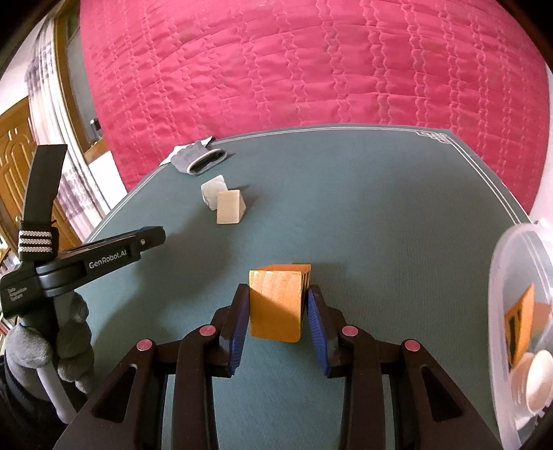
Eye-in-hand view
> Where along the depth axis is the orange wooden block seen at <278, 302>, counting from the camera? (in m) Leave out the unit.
0.108
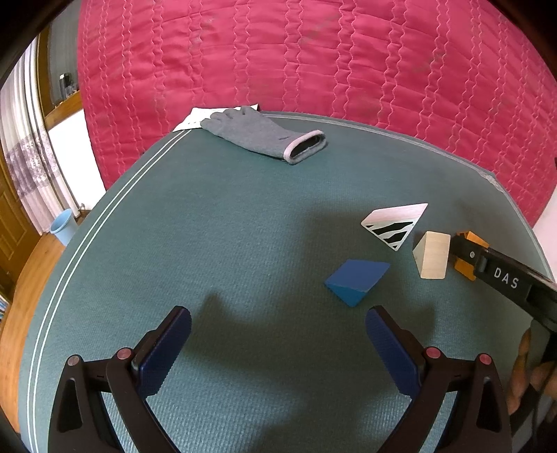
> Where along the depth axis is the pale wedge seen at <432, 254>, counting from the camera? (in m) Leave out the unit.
0.147
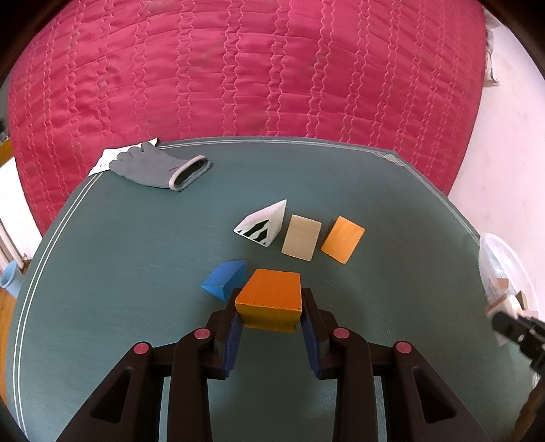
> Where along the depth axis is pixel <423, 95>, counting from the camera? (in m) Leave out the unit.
0.403
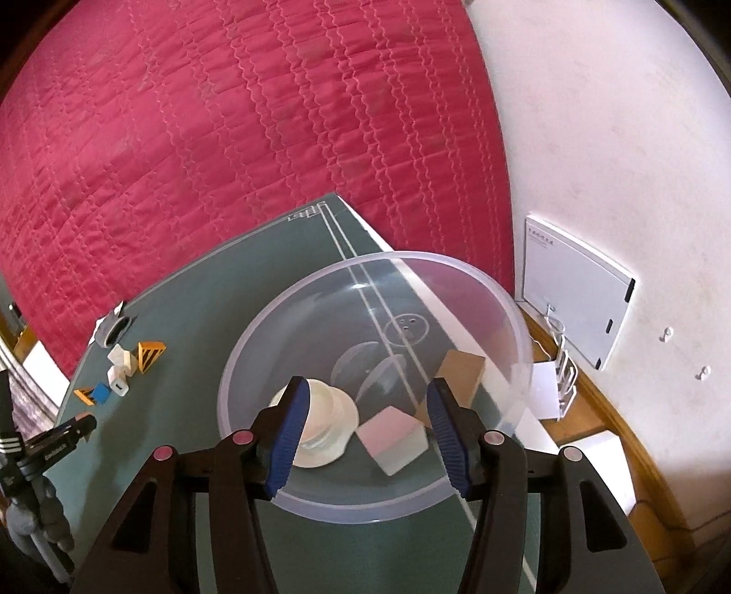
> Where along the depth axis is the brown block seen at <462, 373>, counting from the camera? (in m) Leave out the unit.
0.172
